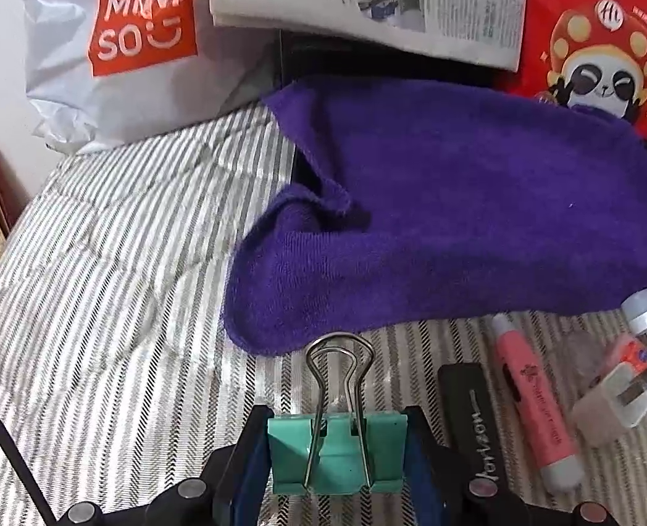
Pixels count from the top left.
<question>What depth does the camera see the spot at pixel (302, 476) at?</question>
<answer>101 millimetres.</answer>
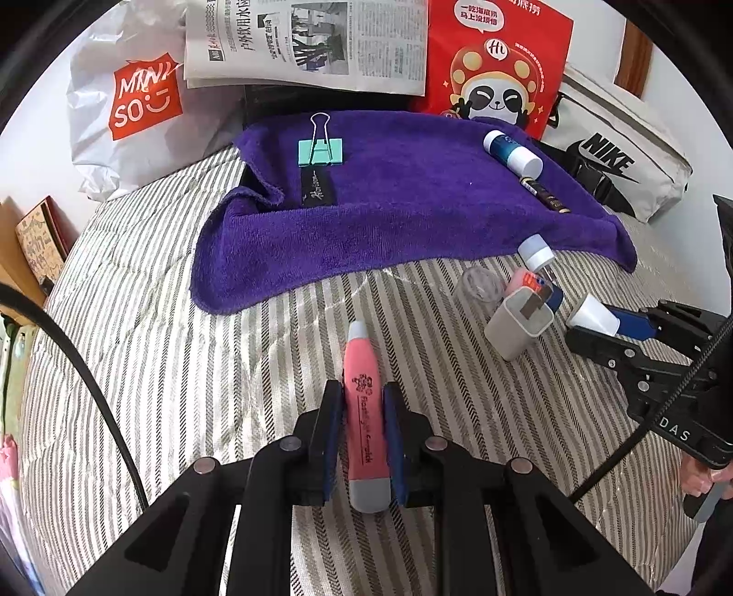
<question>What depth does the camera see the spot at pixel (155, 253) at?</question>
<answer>178 millimetres.</answer>
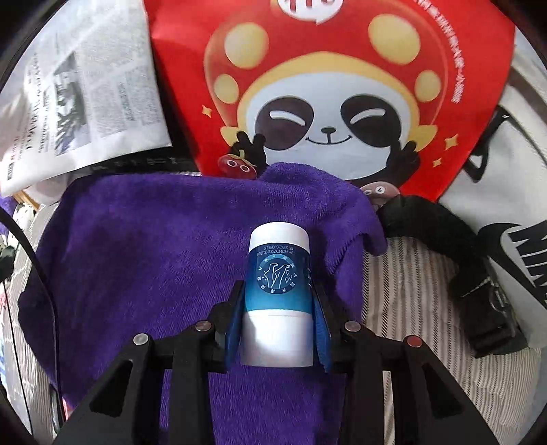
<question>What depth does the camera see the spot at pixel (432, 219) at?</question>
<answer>137 millimetres.</answer>
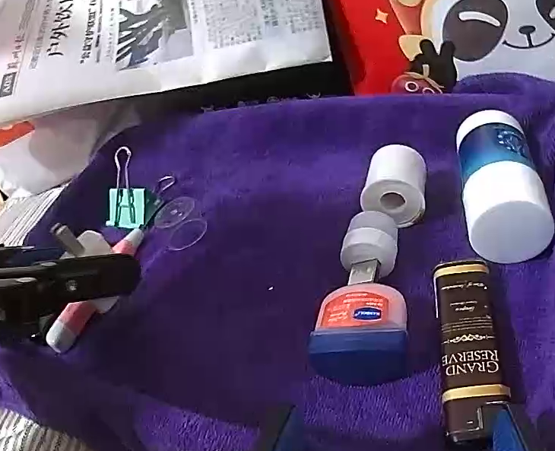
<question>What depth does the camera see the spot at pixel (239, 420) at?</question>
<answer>172 millimetres.</answer>
